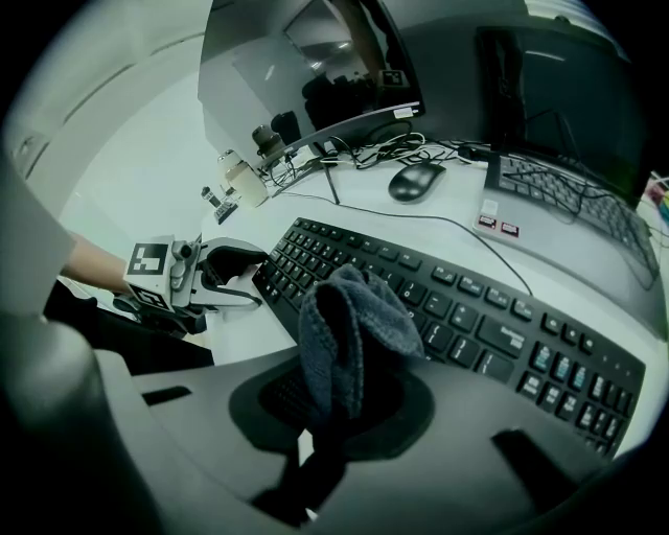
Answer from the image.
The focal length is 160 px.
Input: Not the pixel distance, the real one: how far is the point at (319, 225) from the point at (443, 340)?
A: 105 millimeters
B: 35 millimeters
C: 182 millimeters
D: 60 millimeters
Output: C
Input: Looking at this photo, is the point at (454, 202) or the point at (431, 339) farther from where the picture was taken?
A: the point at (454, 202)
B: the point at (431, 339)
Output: A
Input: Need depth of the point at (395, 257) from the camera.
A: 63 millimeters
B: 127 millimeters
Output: B
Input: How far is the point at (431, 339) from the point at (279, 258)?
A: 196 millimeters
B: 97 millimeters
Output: A
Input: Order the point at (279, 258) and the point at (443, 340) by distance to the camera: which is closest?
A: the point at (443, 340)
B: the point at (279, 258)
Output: A
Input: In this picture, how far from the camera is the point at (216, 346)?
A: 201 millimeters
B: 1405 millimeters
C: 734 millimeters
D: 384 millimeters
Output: A
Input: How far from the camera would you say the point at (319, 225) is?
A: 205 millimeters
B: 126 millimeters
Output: A
